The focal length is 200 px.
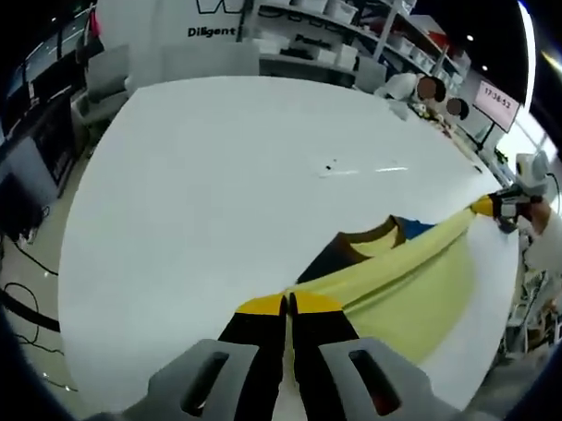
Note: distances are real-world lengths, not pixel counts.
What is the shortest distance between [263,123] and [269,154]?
0.121m

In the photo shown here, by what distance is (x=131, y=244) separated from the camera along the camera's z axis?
0.192 metres

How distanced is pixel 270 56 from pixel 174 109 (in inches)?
59.49

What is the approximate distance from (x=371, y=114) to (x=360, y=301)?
706 mm

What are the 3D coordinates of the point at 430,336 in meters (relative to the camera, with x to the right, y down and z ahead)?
(0.160, 0.141, 0.133)

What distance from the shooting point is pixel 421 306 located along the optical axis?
15.6 cm

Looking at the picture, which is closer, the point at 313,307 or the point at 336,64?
the point at 313,307

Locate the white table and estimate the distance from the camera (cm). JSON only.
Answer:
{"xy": [221, 169], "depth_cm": 29.6}

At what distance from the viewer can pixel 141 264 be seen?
182 mm

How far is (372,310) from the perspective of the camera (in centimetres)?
15.2

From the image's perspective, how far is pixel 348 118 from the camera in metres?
0.532

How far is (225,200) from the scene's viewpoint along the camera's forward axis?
0.261 meters

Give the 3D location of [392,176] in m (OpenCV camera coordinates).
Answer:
(0.245, -0.074, 0.379)

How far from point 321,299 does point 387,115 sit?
863 mm

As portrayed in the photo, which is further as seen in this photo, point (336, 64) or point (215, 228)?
point (336, 64)

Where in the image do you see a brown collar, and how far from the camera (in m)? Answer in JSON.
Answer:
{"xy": [367, 235], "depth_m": 0.263}

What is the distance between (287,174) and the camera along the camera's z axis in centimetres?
31.6

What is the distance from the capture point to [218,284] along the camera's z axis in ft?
0.631

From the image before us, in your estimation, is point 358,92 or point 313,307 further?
point 358,92

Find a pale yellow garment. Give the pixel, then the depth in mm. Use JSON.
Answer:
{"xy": [410, 285], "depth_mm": 171}
